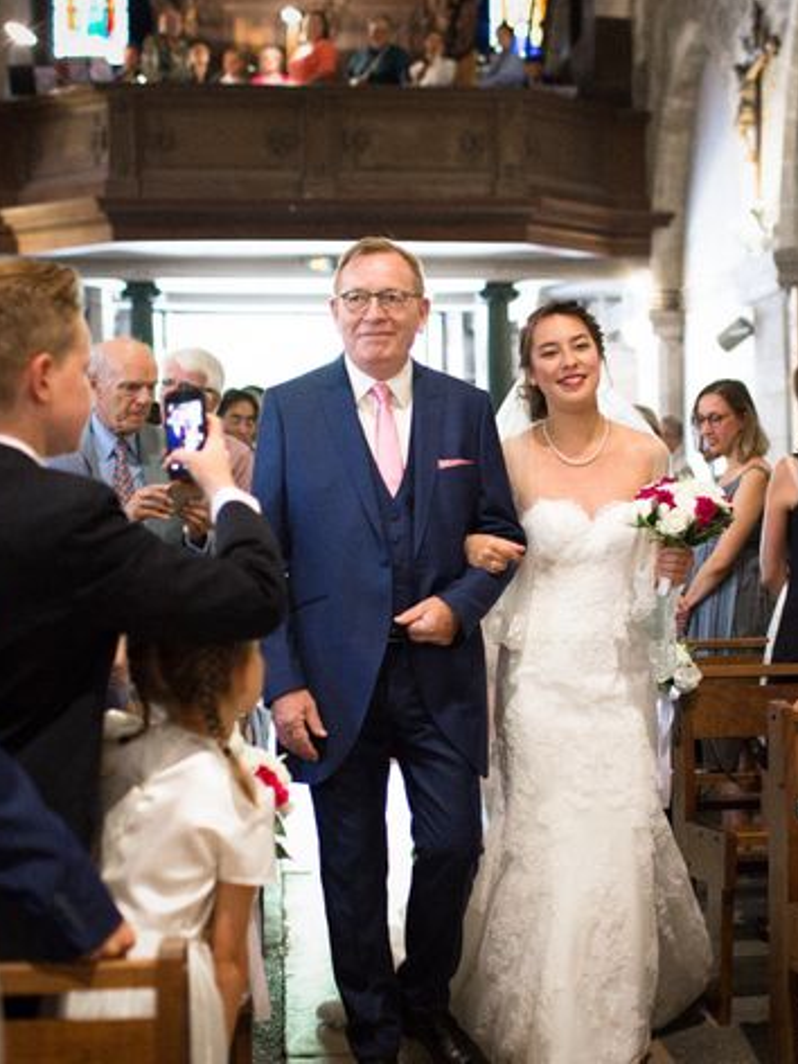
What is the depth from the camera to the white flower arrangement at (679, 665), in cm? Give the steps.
Edges: (675, 640), (675, 697)
Real span across the view ≈ 16.5 cm
Span in pixels = 697 - 640 = 57 px
Focal length ≈ 1710 px
Depth = focal length × real span / span in pixels = 1710 × 16.5 / 57 = 495.0 cm
